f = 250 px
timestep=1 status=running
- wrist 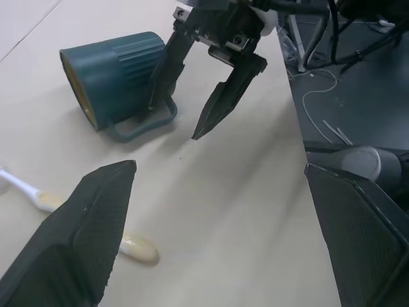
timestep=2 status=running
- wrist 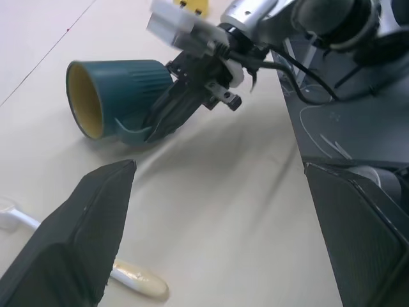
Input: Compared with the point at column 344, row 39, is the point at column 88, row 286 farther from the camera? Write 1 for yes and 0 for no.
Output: 0
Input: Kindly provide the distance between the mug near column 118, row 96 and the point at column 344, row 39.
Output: 25.2 cm
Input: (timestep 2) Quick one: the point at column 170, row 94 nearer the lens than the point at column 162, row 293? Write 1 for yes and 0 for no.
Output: 0
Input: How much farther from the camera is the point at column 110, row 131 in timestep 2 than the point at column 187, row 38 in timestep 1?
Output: 3.8 cm
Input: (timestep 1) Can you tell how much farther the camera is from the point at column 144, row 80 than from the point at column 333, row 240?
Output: 16.1 cm
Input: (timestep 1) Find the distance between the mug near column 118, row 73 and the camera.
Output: 22.8 cm
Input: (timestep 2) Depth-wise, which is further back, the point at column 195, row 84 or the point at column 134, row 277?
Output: the point at column 195, row 84
